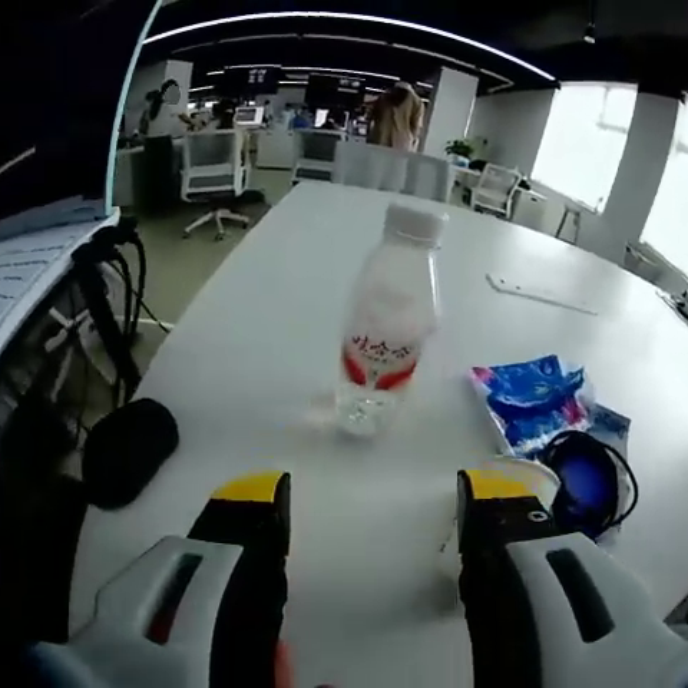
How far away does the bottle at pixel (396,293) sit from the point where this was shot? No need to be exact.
I'd estimate 6 in.
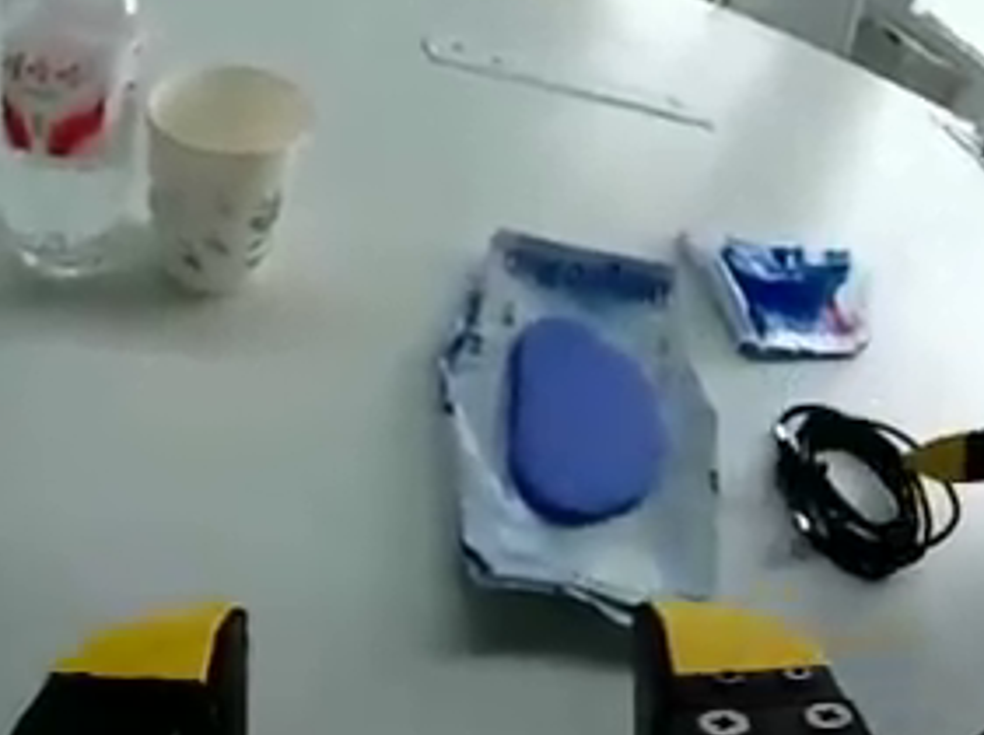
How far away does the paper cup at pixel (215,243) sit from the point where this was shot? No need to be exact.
I'd estimate 11 in.
